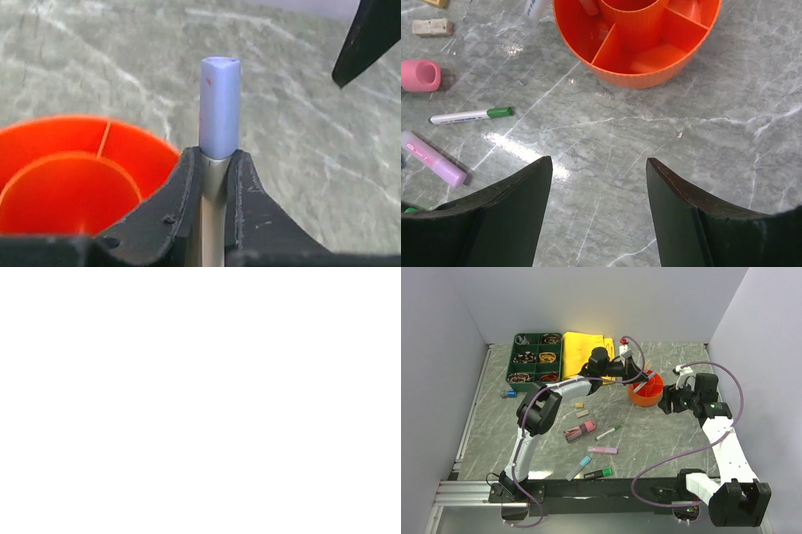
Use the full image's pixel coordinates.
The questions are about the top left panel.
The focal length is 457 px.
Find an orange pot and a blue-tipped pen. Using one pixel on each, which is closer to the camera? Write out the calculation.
Orange pot: pixel (57, 174), depth ≈ 22.1 cm
Blue-tipped pen: pixel (218, 98), depth ≈ 13.6 cm
Comparison: 13.6 < 22.1
Closer to the camera: blue-tipped pen
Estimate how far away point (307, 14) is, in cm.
57.0
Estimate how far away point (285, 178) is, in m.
0.394
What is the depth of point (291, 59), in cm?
50.3
